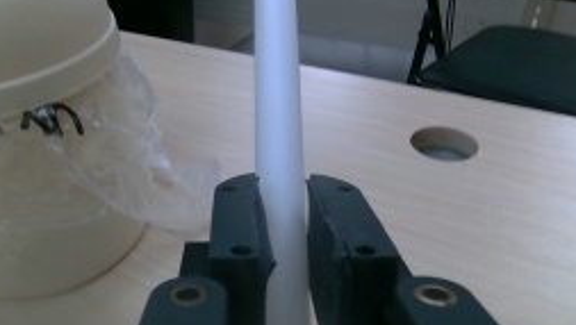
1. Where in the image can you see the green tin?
I can't see the green tin here.
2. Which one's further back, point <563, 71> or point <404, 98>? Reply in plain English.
Point <563, 71>, by depth.
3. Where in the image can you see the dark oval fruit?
I don't see the dark oval fruit anywhere in the frame.
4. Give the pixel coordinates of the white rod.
<276, 60>
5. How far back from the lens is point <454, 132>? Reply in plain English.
It's roughly 0.407 m from the lens.
